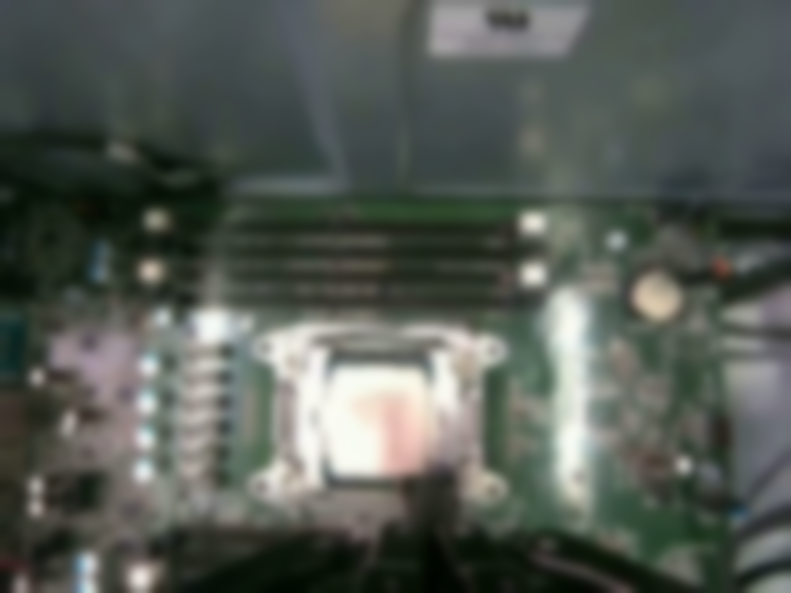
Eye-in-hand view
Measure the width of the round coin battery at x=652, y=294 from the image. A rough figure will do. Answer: Approx. 2 centimetres.
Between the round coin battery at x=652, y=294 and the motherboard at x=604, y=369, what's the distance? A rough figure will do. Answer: Approx. 4 centimetres.
